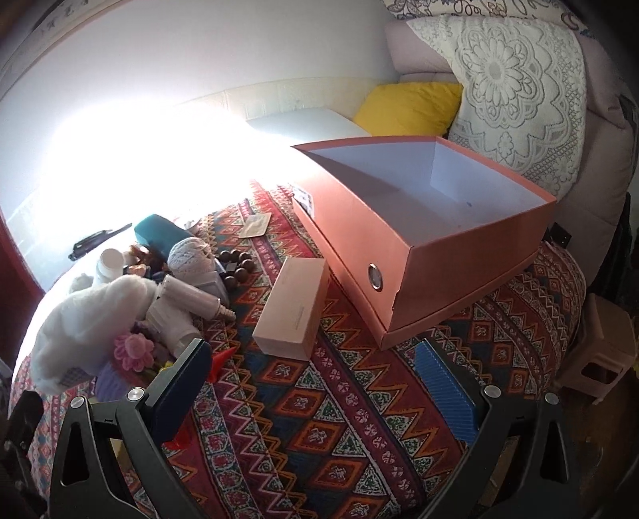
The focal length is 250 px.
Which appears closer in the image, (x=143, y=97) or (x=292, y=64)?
(x=143, y=97)

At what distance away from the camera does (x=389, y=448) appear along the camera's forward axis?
0.159m

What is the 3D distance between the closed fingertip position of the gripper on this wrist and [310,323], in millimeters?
106

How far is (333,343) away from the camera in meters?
0.243

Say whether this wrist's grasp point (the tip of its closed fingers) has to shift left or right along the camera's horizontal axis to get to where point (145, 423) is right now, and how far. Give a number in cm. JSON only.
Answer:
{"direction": "left", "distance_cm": 5.6}

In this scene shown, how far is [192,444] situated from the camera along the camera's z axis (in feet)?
0.553

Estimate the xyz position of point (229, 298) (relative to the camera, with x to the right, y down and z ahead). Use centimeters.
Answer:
(-11.2, 3.6, 30.7)

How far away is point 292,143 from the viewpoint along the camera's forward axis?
1.809 feet

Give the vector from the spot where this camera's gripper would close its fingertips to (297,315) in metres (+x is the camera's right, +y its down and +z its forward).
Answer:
(-0.018, 0.007, 0.104)

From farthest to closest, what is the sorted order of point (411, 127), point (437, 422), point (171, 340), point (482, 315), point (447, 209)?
point (411, 127), point (447, 209), point (482, 315), point (171, 340), point (437, 422)

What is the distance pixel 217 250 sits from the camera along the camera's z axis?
396 mm

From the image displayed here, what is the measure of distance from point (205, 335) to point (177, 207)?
1.527 ft

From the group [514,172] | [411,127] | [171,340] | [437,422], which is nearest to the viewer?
[437,422]

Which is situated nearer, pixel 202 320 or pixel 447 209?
pixel 202 320

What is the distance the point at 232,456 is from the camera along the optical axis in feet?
0.534

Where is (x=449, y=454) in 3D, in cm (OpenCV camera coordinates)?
(11.6, 15.8, 14.3)

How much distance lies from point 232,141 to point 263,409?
0.771 metres

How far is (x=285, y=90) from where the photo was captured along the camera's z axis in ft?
2.141

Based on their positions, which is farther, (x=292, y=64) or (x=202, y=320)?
(x=292, y=64)

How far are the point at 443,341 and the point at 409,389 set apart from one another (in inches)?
2.71

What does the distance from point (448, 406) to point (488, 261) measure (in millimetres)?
201

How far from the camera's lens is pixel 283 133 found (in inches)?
22.82

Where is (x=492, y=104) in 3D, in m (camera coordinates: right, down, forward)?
(0.473, -0.441, 0.407)

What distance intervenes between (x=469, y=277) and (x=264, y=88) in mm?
789

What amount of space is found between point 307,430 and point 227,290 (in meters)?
0.203

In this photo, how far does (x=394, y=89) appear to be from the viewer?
0.602m

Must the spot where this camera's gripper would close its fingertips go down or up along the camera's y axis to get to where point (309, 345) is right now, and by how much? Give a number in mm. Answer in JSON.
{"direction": "down", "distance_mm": 36}
